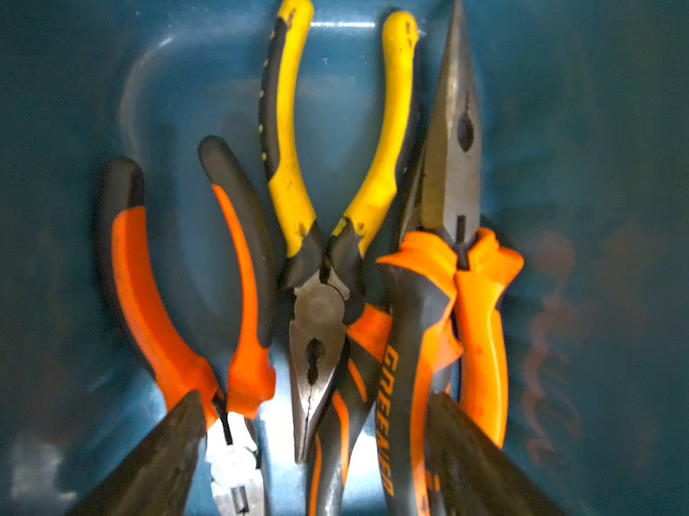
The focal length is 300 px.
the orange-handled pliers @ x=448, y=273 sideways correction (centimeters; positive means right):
4
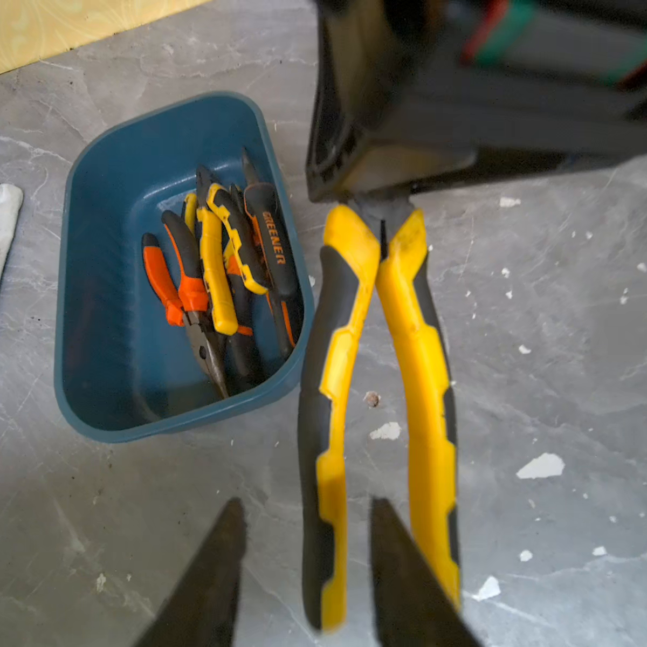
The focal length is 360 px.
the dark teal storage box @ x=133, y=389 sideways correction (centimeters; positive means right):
-13
